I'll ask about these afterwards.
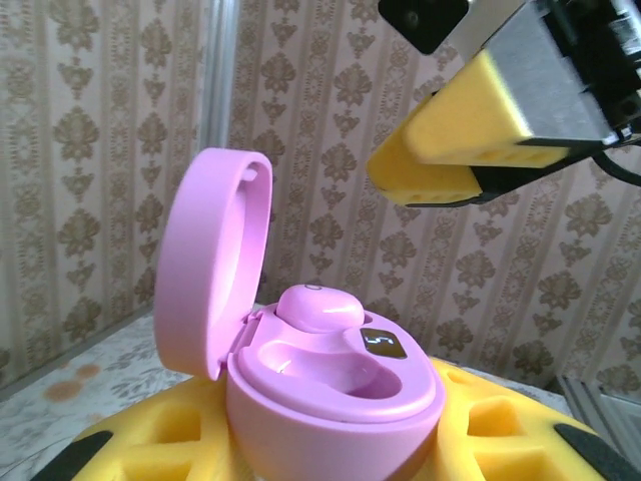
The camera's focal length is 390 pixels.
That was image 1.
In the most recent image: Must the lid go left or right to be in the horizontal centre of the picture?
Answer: right
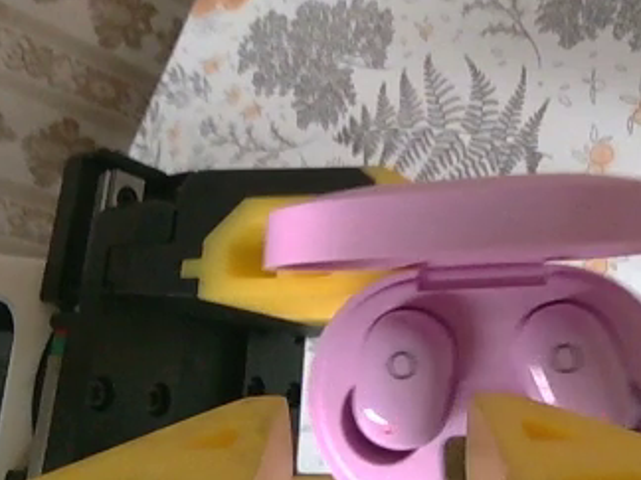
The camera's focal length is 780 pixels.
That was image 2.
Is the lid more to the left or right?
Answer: right
